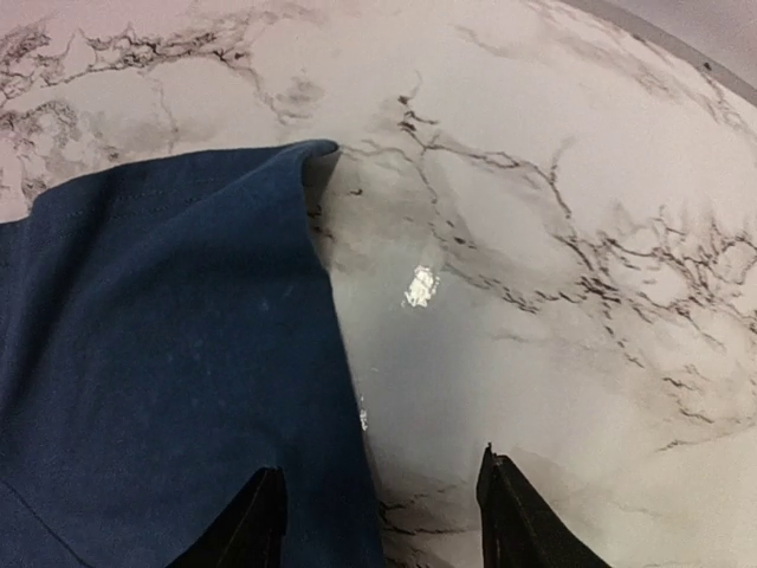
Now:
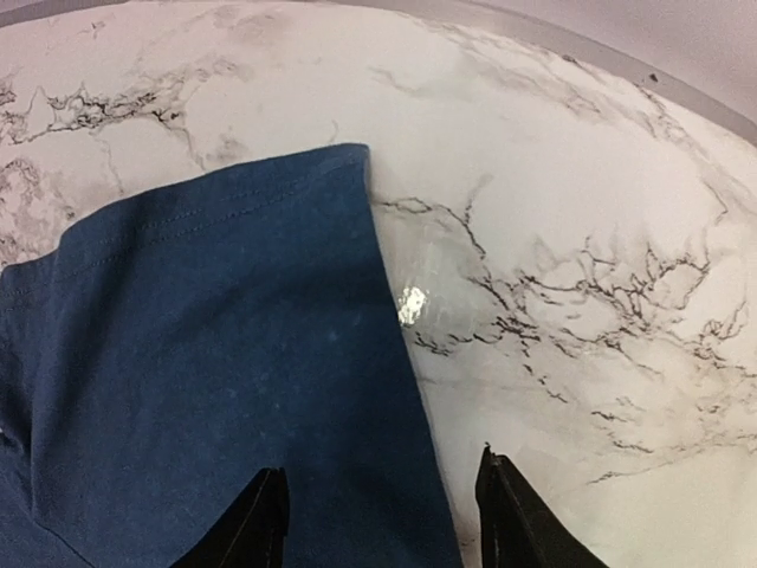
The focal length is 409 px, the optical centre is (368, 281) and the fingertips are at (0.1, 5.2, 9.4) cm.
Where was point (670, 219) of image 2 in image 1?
[730, 198]
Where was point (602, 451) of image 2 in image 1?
[670, 418]
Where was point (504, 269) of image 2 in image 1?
[588, 230]
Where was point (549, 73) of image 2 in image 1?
[621, 49]
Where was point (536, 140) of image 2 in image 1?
[612, 109]
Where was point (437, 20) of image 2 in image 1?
out of view
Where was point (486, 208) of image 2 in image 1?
[571, 169]
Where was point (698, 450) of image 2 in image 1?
[750, 424]
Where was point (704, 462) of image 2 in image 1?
[753, 436]
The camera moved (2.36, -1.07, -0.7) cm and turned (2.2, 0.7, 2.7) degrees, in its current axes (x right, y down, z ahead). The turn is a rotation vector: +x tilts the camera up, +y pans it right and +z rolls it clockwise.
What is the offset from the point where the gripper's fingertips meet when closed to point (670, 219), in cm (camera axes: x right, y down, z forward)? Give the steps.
In image 1: (730, 198)
Lens distortion: too large to triangulate
Depth: about 11.7 cm
Right of the camera: about 10.7 cm
Down from the camera: about -2.2 cm
From the fingertips = (right, down, depth) - fingertips = (10.7, -2.2, 11.7) - (0.1, 5.2, 9.4) = (10.6, -7.4, 2.3) cm
Between the fingers? no
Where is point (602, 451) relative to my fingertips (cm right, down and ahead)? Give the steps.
In image 1: (670, 418)
Lens distortion: too large to triangulate
Depth: about 10.7 cm
Right of the camera: about 7.4 cm
Down from the camera: about 5.4 cm
From the fingertips = (right, down, depth) - fingertips = (7.4, 5.4, 10.7) - (0.1, 5.2, 9.4) = (7.3, 0.2, 1.3) cm
Between the fingers? no
